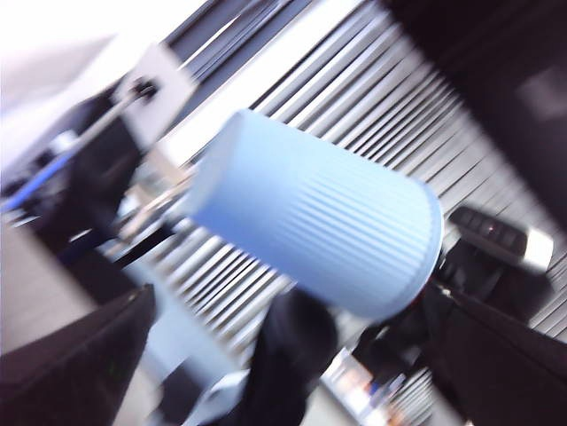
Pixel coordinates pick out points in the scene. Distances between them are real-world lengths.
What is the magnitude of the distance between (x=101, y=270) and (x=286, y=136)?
5.112 feet

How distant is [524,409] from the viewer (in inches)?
3.43

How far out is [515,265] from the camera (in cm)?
31.8

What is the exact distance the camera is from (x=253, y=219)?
18.4cm

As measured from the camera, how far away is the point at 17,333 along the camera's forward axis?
23.81 inches

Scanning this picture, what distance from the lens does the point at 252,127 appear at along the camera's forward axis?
194 mm

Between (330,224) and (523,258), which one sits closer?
(330,224)

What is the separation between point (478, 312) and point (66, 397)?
100 millimetres

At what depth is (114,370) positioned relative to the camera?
0.348 ft

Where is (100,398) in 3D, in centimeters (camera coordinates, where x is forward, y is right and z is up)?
(10.1, -4.7, -4.6)

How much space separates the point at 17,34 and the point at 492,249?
102.5 cm

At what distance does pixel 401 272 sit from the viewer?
0.18m

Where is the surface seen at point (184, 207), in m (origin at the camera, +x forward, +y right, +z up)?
(0.205, -0.054, 0.003)

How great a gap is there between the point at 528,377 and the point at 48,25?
1.13 meters

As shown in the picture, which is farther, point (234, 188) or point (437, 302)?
point (234, 188)

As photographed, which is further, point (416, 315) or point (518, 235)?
point (416, 315)

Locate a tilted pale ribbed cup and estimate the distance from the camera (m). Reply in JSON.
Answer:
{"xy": [310, 214], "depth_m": 0.183}

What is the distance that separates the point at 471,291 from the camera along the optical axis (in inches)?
12.78
